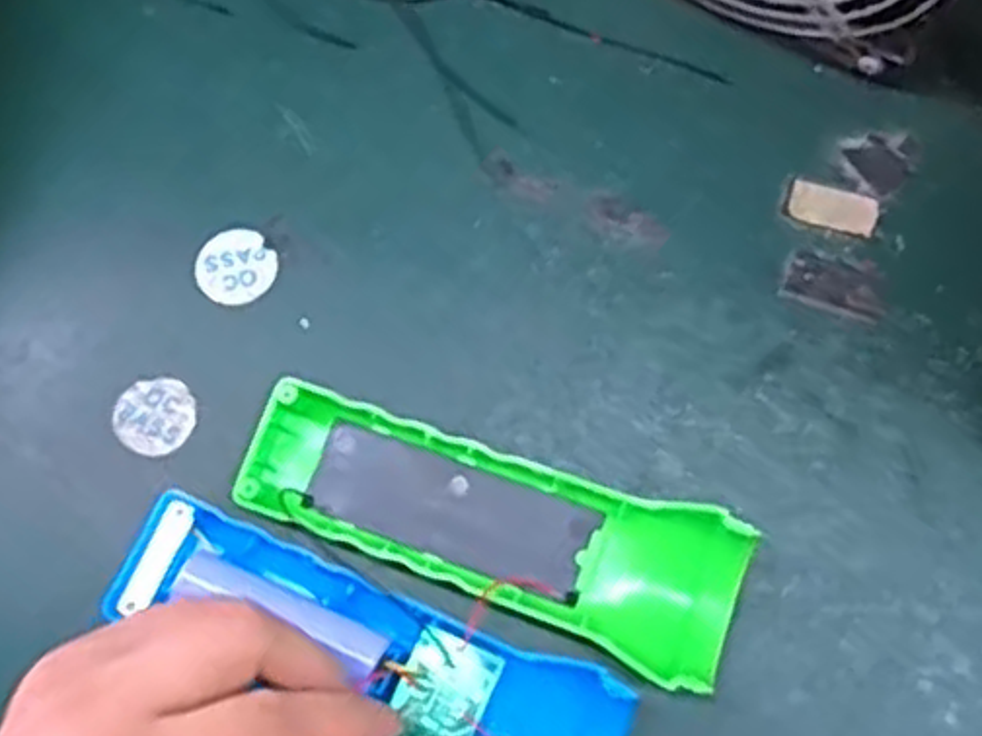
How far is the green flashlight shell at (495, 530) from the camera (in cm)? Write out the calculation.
Opposite edges: (240, 460), (734, 609)
Actual span ≈ 15.9 cm
Span in the image = √((734 - 240)² + (609 - 460)²) = 516 px
Focal length ≈ 1160 px
Distance = focal length · actual span / span in the image = 1160 · 15.9 / 516 = 35.7 cm
